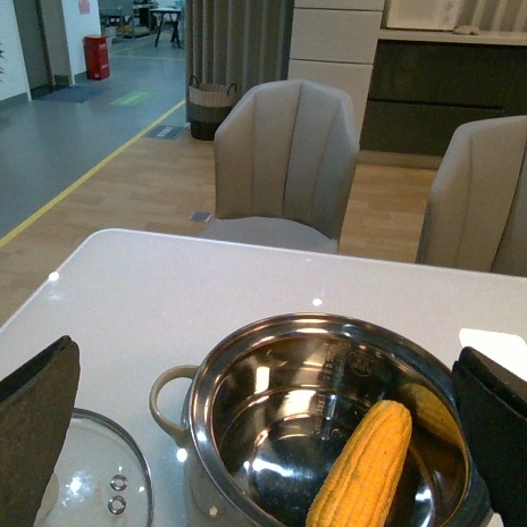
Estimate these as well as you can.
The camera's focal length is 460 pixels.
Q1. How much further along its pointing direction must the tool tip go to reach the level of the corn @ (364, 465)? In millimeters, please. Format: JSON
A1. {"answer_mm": 136}

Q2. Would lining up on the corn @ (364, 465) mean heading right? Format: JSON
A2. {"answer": true}

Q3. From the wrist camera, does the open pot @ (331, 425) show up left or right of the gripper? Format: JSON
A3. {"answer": "right"}

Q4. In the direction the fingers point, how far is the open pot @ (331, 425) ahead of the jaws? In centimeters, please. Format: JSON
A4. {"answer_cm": 23.4}

